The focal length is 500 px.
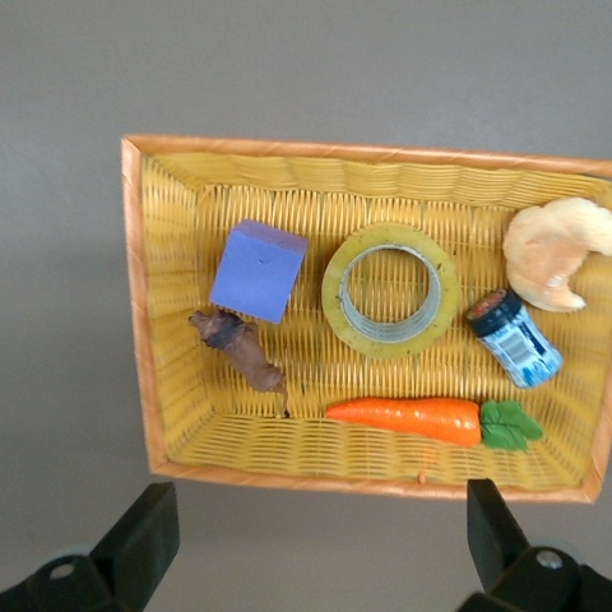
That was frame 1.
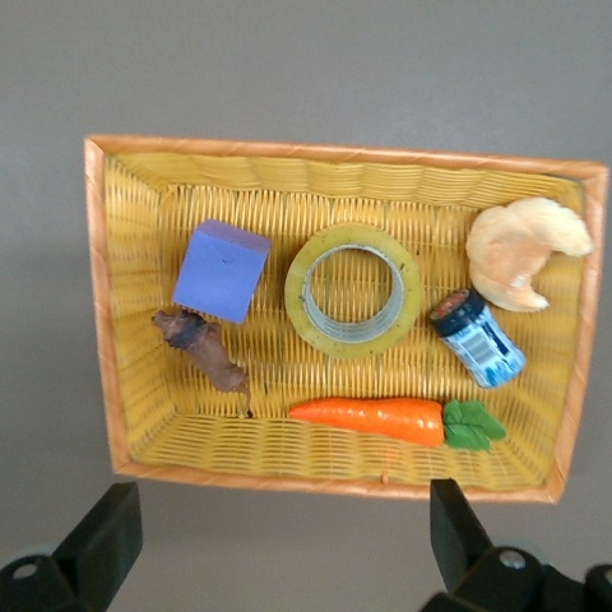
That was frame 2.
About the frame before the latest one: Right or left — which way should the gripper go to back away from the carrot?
Left.
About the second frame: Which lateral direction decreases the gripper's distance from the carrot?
Right.
